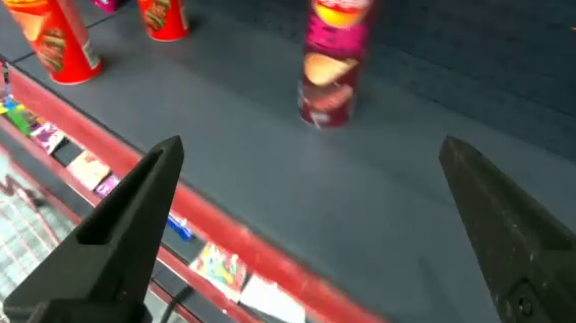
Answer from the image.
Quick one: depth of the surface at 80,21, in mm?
Roughly 410 mm
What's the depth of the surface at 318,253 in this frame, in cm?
Roughly 31.1 cm
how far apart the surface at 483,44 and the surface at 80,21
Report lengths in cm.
Roughly 48.1 cm
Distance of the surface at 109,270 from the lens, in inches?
Roughly 2.9 in
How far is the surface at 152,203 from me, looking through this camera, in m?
Roughly 0.098 m
